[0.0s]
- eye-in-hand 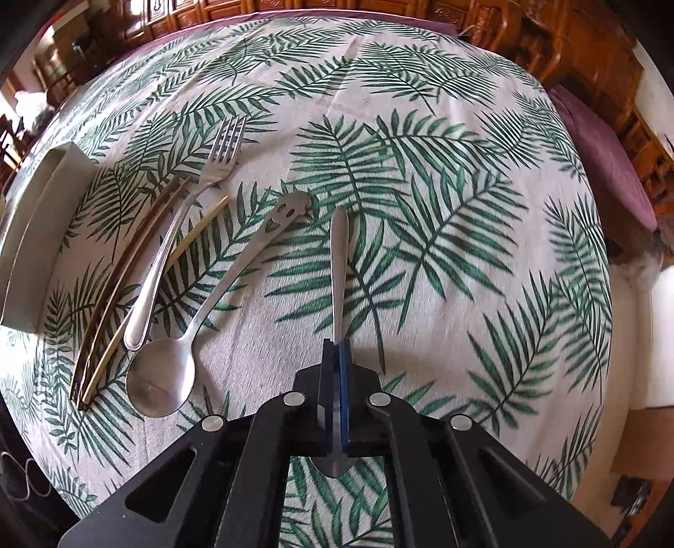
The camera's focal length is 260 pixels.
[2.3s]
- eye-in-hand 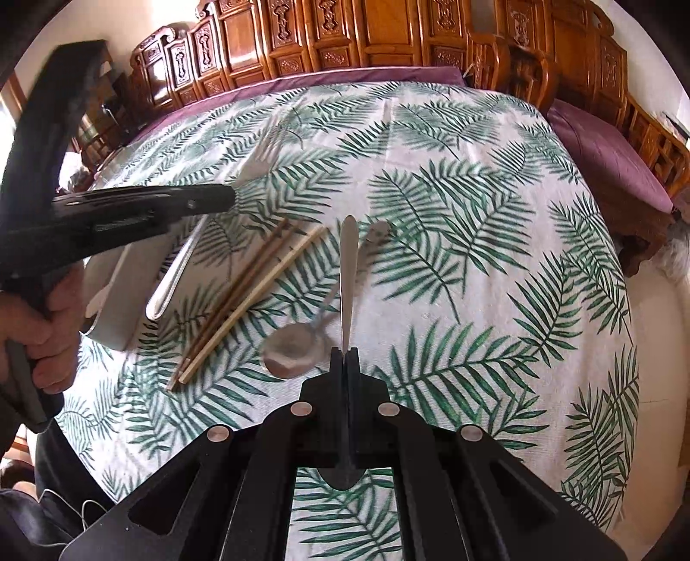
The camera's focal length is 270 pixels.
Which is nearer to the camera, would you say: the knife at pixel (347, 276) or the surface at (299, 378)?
the knife at pixel (347, 276)
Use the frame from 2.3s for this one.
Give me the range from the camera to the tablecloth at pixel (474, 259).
~207mm
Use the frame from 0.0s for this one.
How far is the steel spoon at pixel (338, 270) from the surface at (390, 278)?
~29mm
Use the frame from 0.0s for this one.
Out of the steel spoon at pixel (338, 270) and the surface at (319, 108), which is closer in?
the steel spoon at pixel (338, 270)
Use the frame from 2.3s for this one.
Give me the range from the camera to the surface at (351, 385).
~94mm
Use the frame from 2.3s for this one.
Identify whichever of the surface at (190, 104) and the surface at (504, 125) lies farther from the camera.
the surface at (190, 104)
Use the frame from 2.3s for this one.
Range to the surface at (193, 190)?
~131mm
